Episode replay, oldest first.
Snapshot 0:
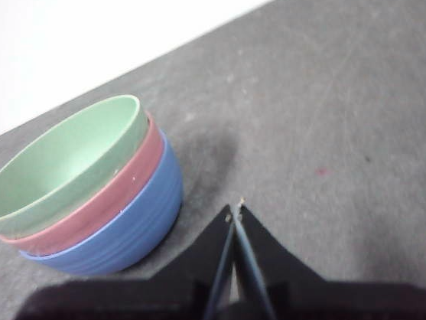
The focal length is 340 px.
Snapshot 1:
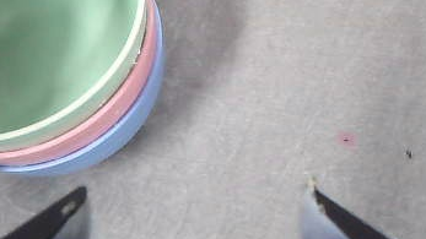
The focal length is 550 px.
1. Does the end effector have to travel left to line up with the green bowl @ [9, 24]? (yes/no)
yes
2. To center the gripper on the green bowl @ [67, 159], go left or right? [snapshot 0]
I'd say left.
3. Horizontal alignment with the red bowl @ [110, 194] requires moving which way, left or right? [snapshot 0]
Left, as far as I can tell.
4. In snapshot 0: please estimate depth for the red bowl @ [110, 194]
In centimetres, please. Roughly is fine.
Close to 23 cm.
